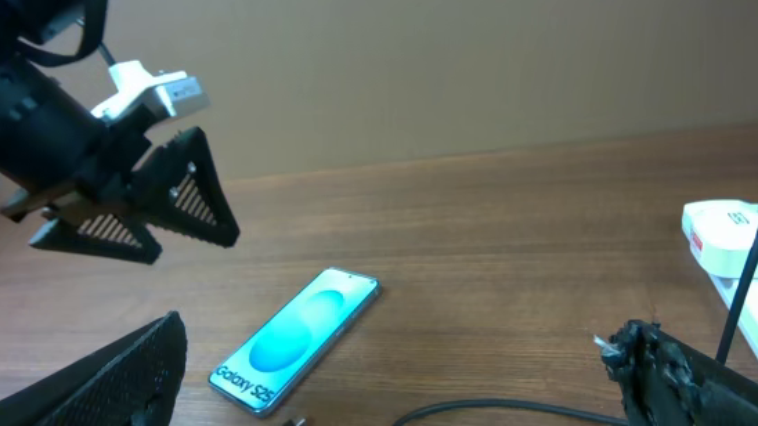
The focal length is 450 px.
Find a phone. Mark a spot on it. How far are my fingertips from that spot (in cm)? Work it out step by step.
Where the fingertips would meet: pixel (401, 340), depth: about 9.5 cm
Phone: pixel (257, 376), depth: about 32.6 cm
Ahead = object depth - fingertip depth = 32.6 - 9.5 = 23.1 cm
Right of the fingertips: about -10.5 cm
Down from the fingertips: about 11.2 cm
Straight-line distance = sqrt(ahead^2 + right^2 + down^2) = sqrt(23.1^2 + (-10.5)^2 + 11.2^2) = 27.7 cm
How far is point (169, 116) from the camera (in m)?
0.300
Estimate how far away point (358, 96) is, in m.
0.625
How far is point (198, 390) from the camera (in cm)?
33.5
